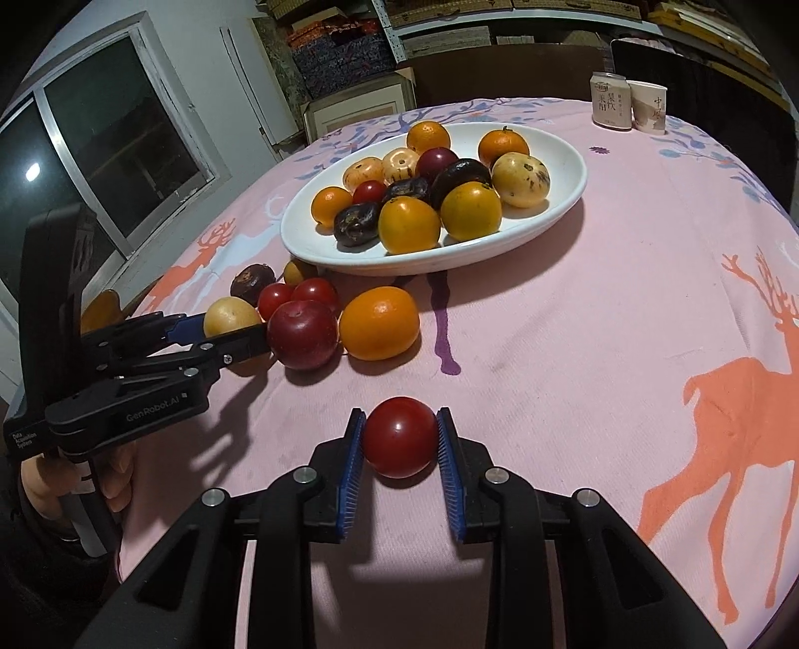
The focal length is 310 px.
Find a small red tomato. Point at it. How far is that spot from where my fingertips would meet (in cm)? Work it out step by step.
Where the fingertips would meet: at (404, 425), depth ≈ 12.9 cm
Small red tomato: at (400, 437), depth ≈ 10.4 cm
Ahead = object depth - fingertip depth = 10.4 - 12.9 = -2.5 cm
Right of the fingertips ≈ -0.2 cm
Down from the fingertips ≈ -0.3 cm
Total distance = √(ahead² + right² + down²) = √((-2.5)² + (-0.2)² + (-0.3)²) = 2.5 cm
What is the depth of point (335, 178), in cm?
29.1
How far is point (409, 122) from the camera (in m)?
0.485
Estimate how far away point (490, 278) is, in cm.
17.4
